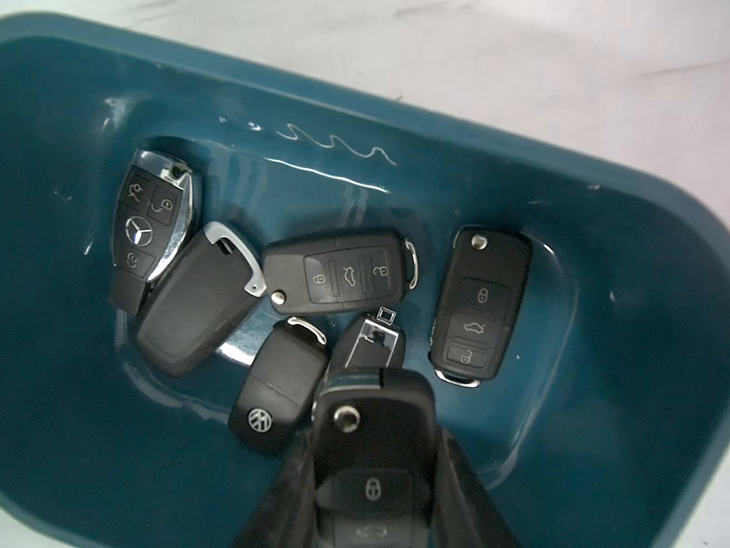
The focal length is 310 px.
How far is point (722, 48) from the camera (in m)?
0.121
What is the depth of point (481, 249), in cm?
12.8
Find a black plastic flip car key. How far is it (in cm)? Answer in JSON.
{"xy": [199, 303], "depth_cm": 14.3}
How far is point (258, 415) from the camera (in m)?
0.148
